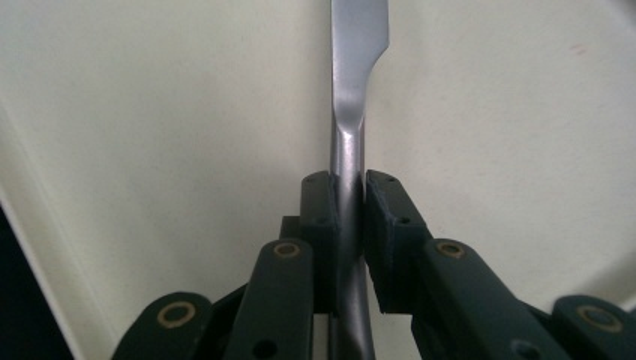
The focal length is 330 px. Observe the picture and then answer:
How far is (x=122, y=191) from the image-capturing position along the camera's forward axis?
14.7 centimetres

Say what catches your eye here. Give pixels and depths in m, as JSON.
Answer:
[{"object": "knife", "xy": [351, 113], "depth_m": 0.107}]

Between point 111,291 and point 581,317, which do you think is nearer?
point 581,317

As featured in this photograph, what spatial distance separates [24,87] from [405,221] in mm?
189

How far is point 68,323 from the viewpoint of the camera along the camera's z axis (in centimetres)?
12.9

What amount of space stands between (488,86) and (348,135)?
7.3 centimetres

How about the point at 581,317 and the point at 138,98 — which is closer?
the point at 581,317

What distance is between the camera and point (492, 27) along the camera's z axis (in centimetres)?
13.8

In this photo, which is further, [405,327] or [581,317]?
[405,327]

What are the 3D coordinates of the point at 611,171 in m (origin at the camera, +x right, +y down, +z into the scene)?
(0.115, -0.003, 0.127)

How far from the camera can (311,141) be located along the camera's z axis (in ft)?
0.464

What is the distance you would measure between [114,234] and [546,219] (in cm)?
18.2

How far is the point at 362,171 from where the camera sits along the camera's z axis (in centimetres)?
10.6

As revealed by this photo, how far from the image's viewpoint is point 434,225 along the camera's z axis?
0.133 m

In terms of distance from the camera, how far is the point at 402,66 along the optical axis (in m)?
0.141

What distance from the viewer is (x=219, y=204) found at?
0.142m

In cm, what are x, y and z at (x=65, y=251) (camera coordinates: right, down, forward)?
(-11.2, 3.2, 14.4)

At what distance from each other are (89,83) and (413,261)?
166 mm
